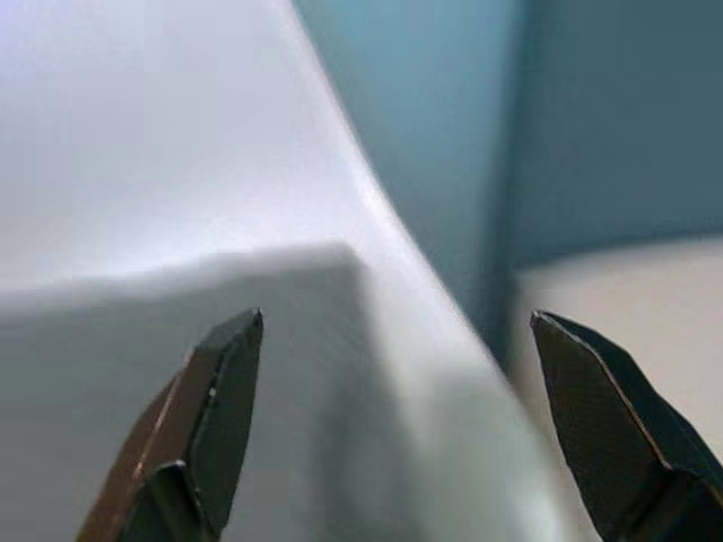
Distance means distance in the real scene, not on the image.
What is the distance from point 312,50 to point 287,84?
0.03 meters

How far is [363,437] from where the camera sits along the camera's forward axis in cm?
23.5

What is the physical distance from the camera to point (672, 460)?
0.07 m

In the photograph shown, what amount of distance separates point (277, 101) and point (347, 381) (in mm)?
200

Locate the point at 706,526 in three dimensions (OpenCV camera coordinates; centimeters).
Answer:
(4.9, 3.7, 6.4)

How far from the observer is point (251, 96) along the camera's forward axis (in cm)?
32.2

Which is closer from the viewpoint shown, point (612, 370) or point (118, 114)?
point (612, 370)

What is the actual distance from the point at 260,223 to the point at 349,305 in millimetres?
94

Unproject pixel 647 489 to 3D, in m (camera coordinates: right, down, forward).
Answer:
(0.045, 0.035, 0.071)

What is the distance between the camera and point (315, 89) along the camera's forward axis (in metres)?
0.33

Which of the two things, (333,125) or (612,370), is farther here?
(333,125)

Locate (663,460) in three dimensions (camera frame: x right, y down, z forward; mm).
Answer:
(45, 29, 67)

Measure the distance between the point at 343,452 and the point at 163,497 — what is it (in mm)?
175

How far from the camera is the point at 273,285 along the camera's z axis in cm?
30.5

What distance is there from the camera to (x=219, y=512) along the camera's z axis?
0.08 meters

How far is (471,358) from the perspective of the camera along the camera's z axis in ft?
0.84

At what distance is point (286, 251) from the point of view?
1.051 feet

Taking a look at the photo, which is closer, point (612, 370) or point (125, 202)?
point (612, 370)

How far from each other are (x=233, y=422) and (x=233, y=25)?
289mm

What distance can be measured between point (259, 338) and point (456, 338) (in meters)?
0.18

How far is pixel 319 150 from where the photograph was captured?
1.112 ft
